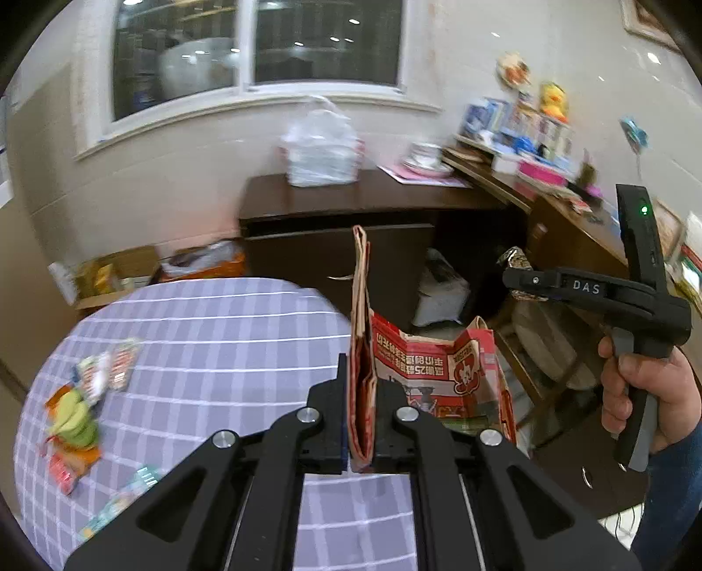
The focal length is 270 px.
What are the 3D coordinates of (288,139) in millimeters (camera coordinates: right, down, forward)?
(-206, -485, 739)

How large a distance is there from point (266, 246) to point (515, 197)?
0.75m

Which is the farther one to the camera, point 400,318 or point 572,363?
point 400,318

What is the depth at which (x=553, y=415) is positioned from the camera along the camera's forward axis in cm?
85.7

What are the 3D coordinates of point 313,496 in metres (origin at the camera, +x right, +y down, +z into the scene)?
(-0.031, 0.159, 0.166)

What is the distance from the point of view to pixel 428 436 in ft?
0.21

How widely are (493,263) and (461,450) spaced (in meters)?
1.11

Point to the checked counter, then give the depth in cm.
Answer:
(210, 333), 28.2 cm

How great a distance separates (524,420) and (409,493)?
29.91 inches

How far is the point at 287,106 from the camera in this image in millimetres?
812

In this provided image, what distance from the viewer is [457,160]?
3.050ft

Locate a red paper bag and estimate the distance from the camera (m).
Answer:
[432,374], 0.160 m

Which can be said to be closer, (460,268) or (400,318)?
(400,318)

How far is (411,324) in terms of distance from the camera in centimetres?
114.7

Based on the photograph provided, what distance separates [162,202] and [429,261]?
4.126 ft

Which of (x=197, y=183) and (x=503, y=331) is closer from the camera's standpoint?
(x=503, y=331)

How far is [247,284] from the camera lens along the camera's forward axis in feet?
1.15

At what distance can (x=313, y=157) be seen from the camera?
0.78 metres

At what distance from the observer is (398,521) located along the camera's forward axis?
5.97 inches
